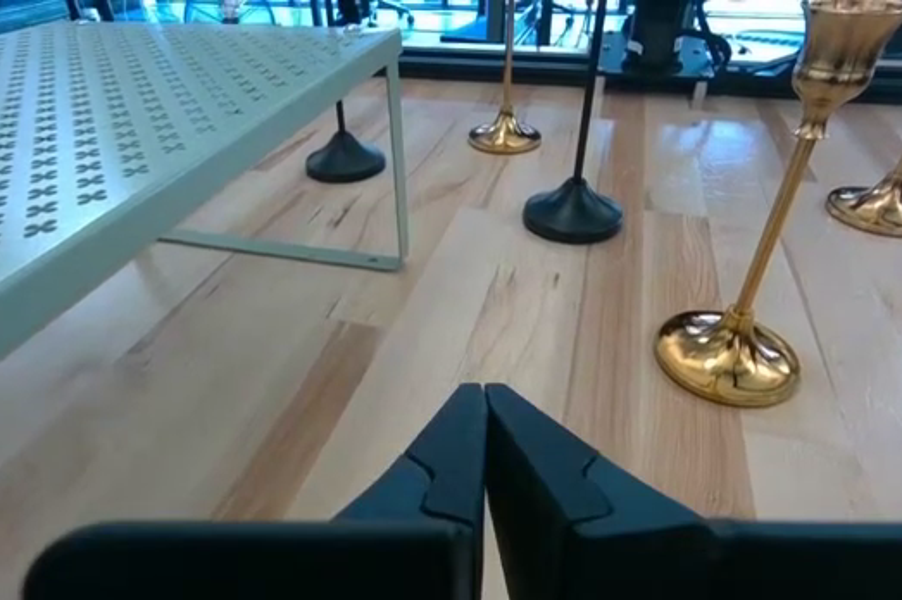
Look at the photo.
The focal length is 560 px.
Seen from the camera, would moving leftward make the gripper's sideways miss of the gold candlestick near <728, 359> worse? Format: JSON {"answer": "yes"}
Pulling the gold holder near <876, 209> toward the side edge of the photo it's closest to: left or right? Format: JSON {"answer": "right"}
